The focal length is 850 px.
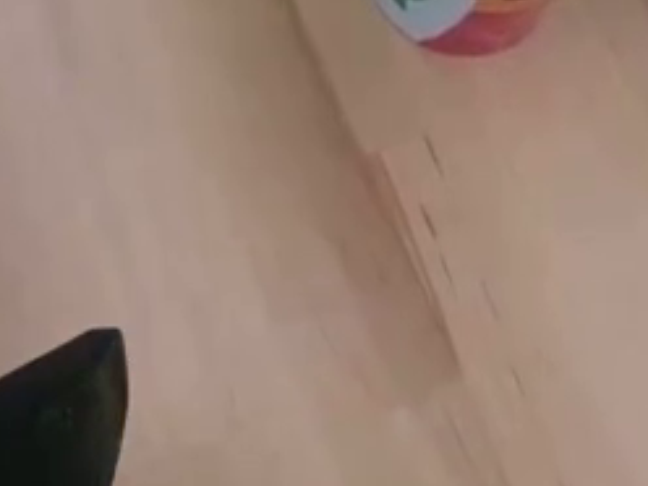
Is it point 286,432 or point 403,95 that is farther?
point 403,95

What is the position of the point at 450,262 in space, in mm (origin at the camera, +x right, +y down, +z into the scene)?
(39, 6, 257)

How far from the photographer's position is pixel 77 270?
246mm

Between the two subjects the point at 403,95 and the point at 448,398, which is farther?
the point at 403,95

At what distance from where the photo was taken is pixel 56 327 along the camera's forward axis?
0.241 meters

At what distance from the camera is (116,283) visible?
246mm

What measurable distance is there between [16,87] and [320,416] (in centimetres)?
13.5

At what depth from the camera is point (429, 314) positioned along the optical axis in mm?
252

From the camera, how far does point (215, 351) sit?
0.800 ft

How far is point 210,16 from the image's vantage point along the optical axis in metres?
0.269

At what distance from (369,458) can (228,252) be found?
0.236 feet

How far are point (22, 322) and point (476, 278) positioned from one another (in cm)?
13.3

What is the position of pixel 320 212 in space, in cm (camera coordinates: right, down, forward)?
(-0.1, -0.9, 25.6)

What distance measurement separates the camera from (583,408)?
0.819 feet

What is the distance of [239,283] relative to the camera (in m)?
0.249

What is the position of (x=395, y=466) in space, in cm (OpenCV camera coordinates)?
(2.0, 6.3, 24.1)

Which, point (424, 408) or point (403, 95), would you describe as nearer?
point (424, 408)

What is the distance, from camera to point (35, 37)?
26.2 centimetres

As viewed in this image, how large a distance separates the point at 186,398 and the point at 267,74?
0.102 meters

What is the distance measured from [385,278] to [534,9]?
93mm
